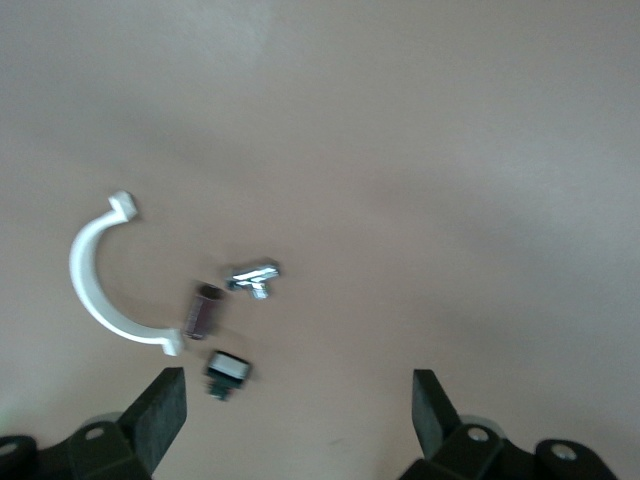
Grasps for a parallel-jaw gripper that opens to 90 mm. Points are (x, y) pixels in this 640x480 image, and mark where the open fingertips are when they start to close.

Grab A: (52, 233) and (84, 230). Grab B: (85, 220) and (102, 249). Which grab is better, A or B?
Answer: B

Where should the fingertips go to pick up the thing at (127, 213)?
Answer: [[68, 278], [119, 299]]

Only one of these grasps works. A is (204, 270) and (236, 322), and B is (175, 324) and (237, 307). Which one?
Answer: B

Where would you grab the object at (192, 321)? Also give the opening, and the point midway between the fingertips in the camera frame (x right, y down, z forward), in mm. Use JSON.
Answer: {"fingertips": [[187, 303], [225, 317]], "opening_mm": 48, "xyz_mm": [-140, 80, 464]}

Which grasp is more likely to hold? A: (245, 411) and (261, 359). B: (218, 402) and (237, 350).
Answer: B

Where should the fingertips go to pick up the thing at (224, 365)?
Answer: [[194, 361], [263, 379]]

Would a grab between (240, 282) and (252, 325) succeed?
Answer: No

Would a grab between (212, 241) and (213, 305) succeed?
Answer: No

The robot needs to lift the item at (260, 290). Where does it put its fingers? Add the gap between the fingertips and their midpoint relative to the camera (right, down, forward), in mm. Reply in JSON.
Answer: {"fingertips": [[250, 256], [263, 301]], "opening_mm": 57, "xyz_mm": [-76, 40, 446]}

